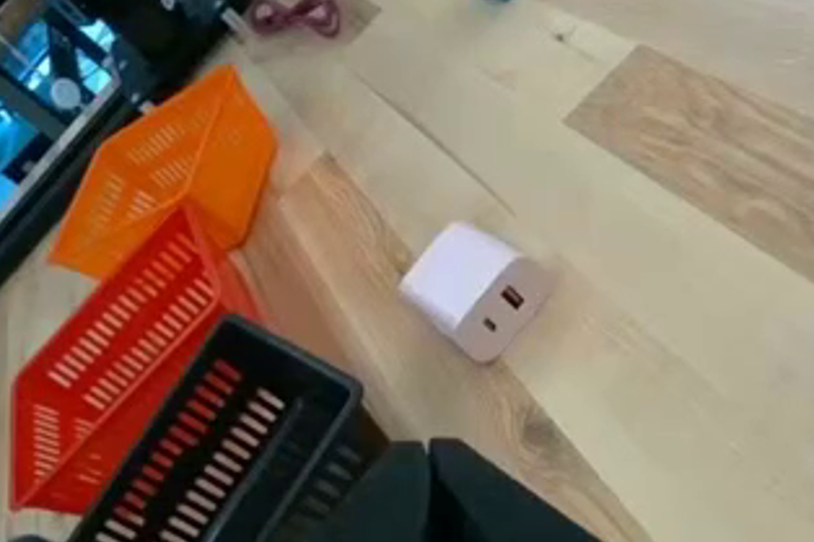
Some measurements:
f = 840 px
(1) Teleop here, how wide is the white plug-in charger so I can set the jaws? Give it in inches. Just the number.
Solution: 1.9
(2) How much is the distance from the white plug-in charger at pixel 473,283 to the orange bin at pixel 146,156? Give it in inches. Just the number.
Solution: 14.5
